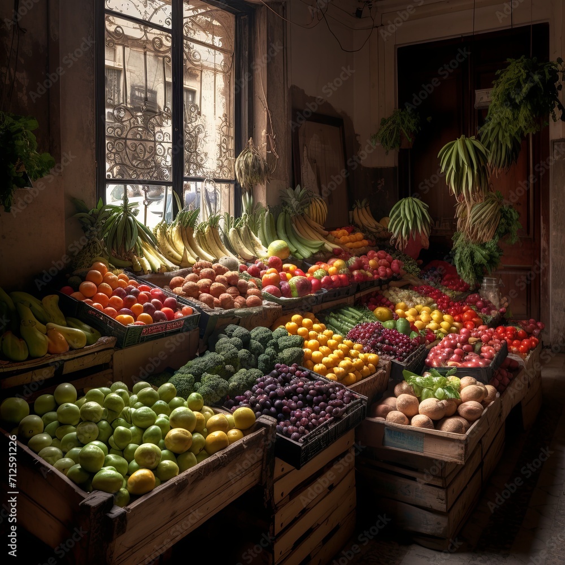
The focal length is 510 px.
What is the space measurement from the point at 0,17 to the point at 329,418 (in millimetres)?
2625

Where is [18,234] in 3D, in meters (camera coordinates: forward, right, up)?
(2.76, -1.42, 0.26)

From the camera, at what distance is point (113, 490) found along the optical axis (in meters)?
1.70

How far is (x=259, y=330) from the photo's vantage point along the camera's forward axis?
10.1 feet

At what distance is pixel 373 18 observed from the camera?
646cm

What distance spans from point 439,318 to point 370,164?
9.63 ft

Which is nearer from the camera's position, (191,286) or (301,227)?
(191,286)

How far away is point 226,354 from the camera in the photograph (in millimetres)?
2730

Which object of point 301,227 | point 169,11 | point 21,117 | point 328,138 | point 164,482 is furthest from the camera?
point 328,138

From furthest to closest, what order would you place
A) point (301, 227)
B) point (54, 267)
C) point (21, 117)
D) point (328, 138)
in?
point (328, 138), point (301, 227), point (54, 267), point (21, 117)

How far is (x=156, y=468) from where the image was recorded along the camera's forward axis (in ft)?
6.16

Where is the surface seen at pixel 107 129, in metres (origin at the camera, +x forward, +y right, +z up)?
(3.77, -1.28, 1.12)

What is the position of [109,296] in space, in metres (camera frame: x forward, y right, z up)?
(2.84, -0.95, -0.08)

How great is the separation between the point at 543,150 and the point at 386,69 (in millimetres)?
2116

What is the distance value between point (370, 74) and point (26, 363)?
573 cm

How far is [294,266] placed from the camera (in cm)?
416

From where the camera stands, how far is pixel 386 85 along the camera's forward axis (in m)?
6.45

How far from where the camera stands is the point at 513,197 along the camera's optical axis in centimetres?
607

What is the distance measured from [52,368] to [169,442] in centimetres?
70

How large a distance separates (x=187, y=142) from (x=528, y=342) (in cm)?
333

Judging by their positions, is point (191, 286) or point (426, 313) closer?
point (191, 286)

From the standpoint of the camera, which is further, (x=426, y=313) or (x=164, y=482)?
(x=426, y=313)

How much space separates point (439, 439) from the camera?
265 centimetres
